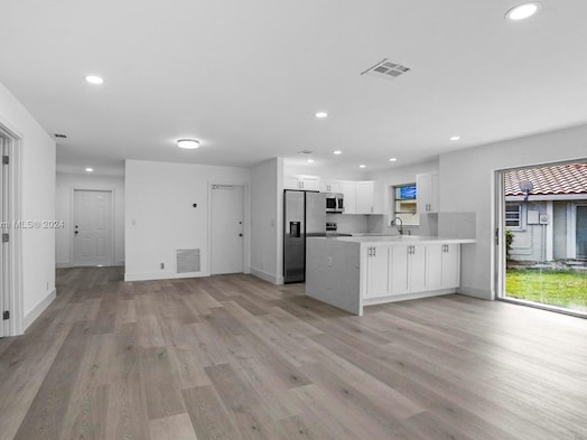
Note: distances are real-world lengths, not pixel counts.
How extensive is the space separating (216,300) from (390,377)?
3116mm

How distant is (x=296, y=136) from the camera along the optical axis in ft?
16.1

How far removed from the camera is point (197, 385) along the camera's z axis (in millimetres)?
2416

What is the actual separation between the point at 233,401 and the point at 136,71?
266cm

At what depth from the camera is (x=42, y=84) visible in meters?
2.93

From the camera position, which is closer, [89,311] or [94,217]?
[89,311]

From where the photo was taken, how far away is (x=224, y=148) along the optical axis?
18.4 feet

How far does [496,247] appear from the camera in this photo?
544 centimetres

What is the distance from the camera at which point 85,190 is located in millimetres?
8483

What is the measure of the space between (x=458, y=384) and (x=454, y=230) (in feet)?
12.8

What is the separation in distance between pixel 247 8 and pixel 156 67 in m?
1.10

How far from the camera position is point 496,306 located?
5005 mm

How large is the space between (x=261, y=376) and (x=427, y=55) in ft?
9.02

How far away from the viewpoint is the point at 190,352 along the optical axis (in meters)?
3.03

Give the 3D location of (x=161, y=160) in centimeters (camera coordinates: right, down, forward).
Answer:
(-271, -122, 672)

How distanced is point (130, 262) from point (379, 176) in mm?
6044

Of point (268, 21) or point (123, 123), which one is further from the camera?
point (123, 123)

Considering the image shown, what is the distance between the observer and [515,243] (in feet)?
17.7

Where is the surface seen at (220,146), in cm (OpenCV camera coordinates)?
(-122, -122, 544)

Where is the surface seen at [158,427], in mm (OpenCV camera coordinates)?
(-798, 1222, 1903)

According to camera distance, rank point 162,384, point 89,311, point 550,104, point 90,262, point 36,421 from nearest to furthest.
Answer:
point 36,421 < point 162,384 < point 550,104 < point 89,311 < point 90,262

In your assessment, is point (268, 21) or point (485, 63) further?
point (485, 63)

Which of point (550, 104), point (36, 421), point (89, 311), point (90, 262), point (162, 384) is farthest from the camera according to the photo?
point (90, 262)
